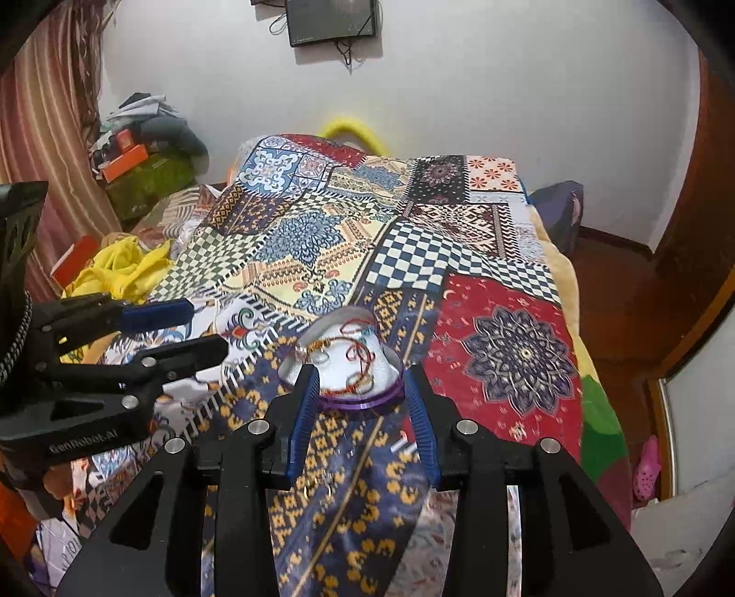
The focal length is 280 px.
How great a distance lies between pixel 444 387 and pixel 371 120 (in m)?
1.348

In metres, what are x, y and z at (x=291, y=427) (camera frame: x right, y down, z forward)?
(-0.020, 0.038, 0.078)

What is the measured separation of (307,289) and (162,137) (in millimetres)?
1600

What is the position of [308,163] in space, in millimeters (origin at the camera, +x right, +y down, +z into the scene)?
(-113, -317, 581)

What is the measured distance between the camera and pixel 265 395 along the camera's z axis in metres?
0.238

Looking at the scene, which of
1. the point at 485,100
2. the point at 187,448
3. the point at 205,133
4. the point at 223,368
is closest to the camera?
the point at 187,448

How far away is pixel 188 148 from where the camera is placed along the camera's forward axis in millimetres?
1293

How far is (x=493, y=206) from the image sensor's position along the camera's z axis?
1.725 feet

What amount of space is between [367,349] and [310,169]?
19.63 inches

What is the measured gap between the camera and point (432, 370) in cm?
23.4

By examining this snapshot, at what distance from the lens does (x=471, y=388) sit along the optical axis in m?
0.213

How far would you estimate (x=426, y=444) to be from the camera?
0.258 feet

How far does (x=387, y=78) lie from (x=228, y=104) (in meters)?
0.872

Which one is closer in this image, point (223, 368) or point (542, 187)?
point (223, 368)

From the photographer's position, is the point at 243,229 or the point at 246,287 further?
the point at 243,229

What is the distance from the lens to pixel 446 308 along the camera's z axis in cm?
27.8

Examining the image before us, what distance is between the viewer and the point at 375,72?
0.976 meters
